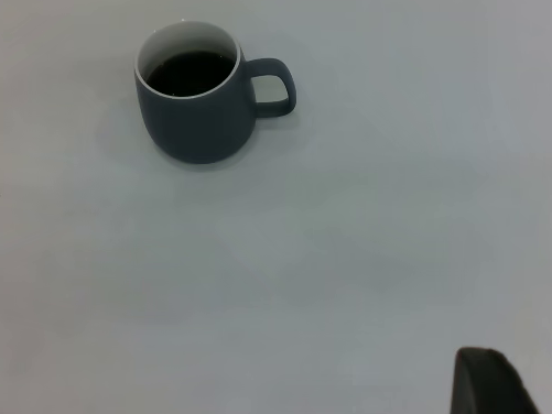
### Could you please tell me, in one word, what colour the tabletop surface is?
White

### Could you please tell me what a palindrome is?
A palindrome is a word or phrase that reads the same forwards and backwards, such as "level".

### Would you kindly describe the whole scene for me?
A dark grey mug with a pale interior and a dark liquid inside stands on a plain, light-coloured surface, with its handle pointing to the right. A black shape, probably part of the gripper, pokes in at the bottom right corner. The rest of the surface is empty.

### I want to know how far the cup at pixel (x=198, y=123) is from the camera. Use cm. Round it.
53 centimeters.

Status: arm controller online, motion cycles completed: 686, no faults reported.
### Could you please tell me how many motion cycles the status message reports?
686 cycles

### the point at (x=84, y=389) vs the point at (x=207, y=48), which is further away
The point at (x=207, y=48).

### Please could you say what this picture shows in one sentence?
The picture shows a dark mug holding a dark liquid on a pale, otherwise mostly bare surface, with a black object partly visible in the bottom right corner.

